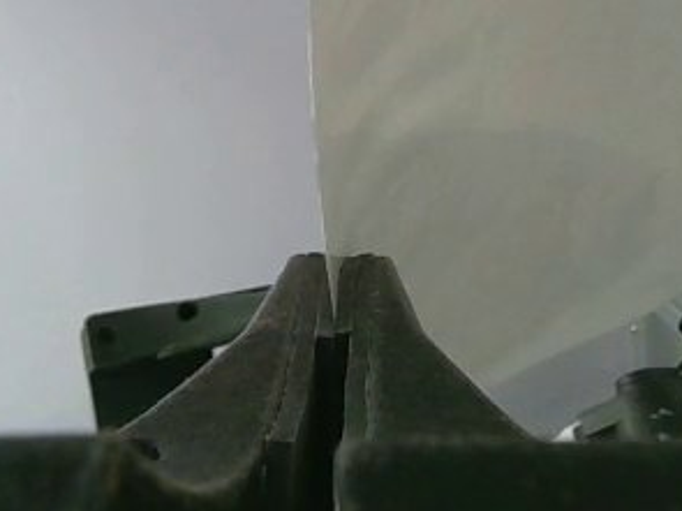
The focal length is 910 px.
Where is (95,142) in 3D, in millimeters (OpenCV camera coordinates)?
(-201, -94, 749)

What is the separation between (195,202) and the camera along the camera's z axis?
0.783 m

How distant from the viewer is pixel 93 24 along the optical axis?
0.710 m

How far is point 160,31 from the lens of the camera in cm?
71.9

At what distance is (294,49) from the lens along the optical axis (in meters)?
0.738

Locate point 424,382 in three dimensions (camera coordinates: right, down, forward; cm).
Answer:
(0.8, 1.2, 9.0)

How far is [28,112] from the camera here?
2.402 feet

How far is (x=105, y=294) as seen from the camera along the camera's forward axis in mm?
806

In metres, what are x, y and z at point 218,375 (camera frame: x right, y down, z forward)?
(-0.012, 0.012, 0.095)

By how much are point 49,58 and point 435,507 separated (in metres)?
0.741

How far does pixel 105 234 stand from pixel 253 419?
0.729 metres

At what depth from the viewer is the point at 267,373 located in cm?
9.4

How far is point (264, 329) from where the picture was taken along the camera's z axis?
0.352 feet

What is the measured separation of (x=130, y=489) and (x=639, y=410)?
569mm

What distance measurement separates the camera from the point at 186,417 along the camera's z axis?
83 mm

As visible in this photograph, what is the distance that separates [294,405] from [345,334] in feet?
0.069
